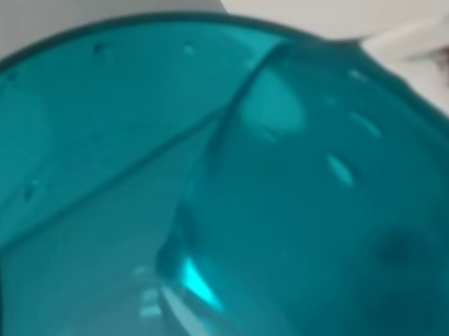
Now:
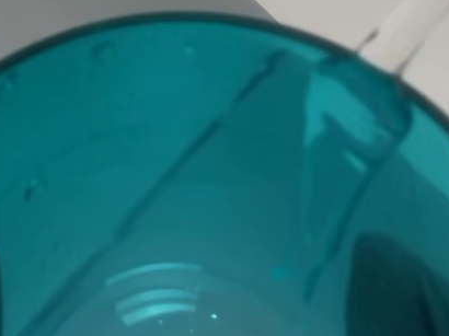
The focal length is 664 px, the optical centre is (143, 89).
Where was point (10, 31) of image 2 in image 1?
out of view
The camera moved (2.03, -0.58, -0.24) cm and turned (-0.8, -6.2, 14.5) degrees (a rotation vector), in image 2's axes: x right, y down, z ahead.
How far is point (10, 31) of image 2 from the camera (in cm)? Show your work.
Match in image 1: out of view, so can't triangulate
Estimated depth: about 44.2 cm
